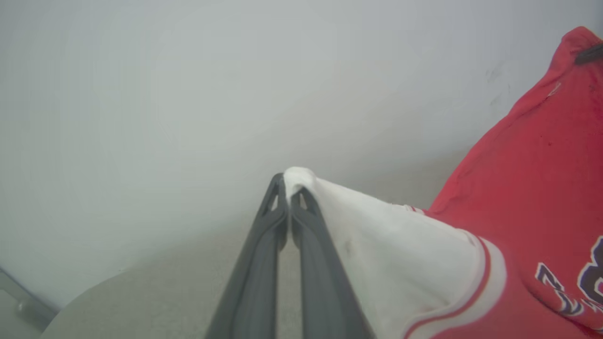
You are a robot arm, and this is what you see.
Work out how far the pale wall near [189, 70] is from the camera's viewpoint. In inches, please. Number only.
17.9
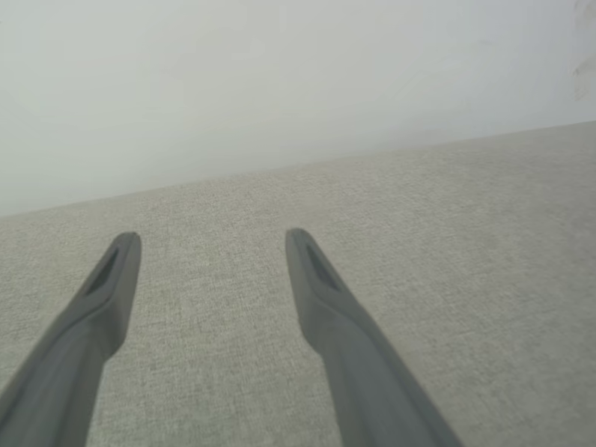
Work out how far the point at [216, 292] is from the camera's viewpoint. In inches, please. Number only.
8.1
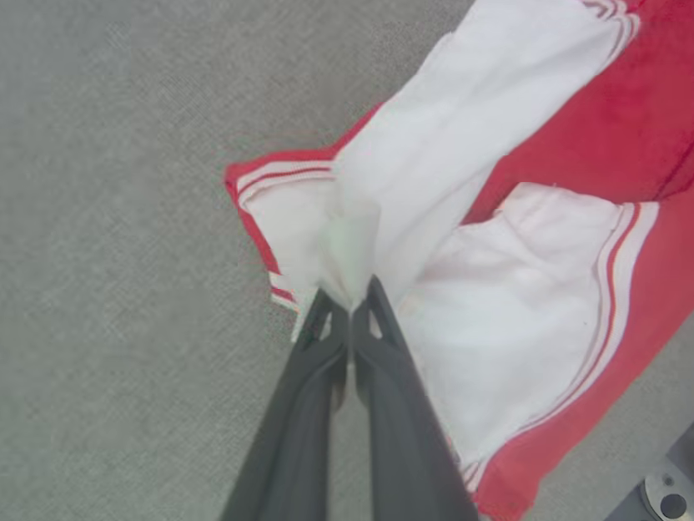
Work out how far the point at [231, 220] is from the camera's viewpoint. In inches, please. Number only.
8.3
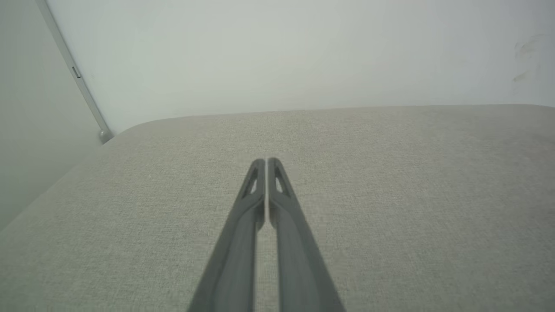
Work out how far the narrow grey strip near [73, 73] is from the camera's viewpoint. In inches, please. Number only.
25.7
